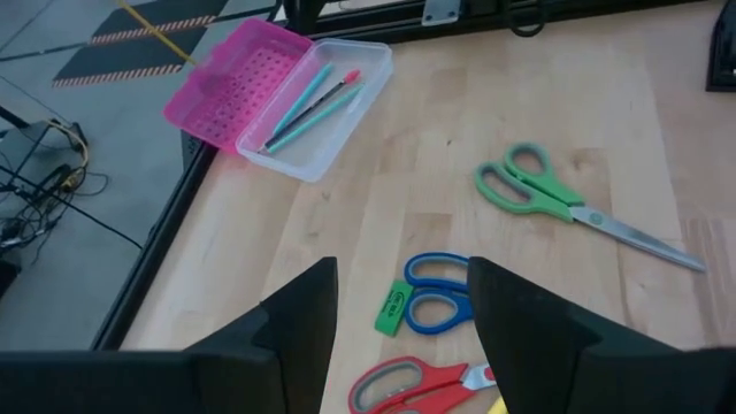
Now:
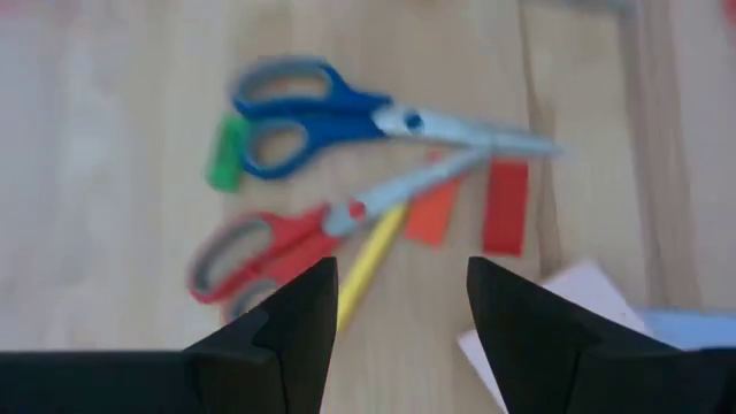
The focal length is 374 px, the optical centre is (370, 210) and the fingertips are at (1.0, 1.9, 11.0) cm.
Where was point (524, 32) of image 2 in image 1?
[621, 267]
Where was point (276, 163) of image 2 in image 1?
[430, 324]
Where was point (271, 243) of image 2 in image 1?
[419, 382]
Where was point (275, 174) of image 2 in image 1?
[428, 332]
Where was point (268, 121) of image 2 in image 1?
[427, 292]
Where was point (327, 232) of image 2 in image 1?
[465, 385]
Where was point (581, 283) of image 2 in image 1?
out of view
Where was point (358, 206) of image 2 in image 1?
[490, 370]
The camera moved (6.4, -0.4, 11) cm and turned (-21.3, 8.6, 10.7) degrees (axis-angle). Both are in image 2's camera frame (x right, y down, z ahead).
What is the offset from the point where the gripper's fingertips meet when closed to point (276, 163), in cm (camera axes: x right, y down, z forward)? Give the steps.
Same point in image 1: (430, 324)
Lens distortion: small
With the camera's turn undone = (430, 324) rotated by (21.3, -8.6, -10.7) degrees = (378, 174)
Parallax in x = 378 - 276 = 102 px
Pixels from centre = 378 - 370 = 8 px
Depth = (focal length * move right - pixels from centre * move ahead) / parallax = (374 * 6.4 - 8 * 11) / 102 = (2393.6 - 88) / 102 = 2305.6 / 102 = 22.6 cm
Right of the camera = (x - centre x) * depth / focal length = (276 - 370) * 22.6 / 374 = -5.7 cm
Down from the camera = (y - centre y) * depth / focal length = (163 - 210) * 22.6 / 374 = -2.8 cm
From the fingertips = (right, down, depth) - fingertips = (-5.7, -2.8, 22.6) - (1.0, 1.9, 11.0) = (-6.7, -4.7, 11.6) cm
Between the fingers? no
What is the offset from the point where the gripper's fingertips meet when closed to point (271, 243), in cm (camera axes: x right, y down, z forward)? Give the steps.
Same point in image 1: (419, 382)
Lens distortion: small
With the camera's turn undone = (419, 382) rotated by (21.3, -8.6, -10.7) degrees = (376, 226)
Parallax in x = 376 - 271 = 105 px
Pixels from centre = 376 - 370 = 6 px
Depth = (focal length * move right - pixels from centre * move ahead) / parallax = (374 * 6.4 - 6 * 11) / 105 = (2393.6 - 66) / 105 = 2327.6 / 105 = 22.2 cm
Right of the camera = (x - centre x) * depth / focal length = (271 - 370) * 22.2 / 374 = -5.9 cm
Down from the camera = (y - centre y) * depth / focal length = (243 - 210) * 22.2 / 374 = 2.0 cm
From the fingertips = (right, down, depth) - fingertips = (-5.9, 2.0, 22.2) - (1.0, 1.9, 11.0) = (-6.9, 0.1, 11.2) cm
Between the fingers? no
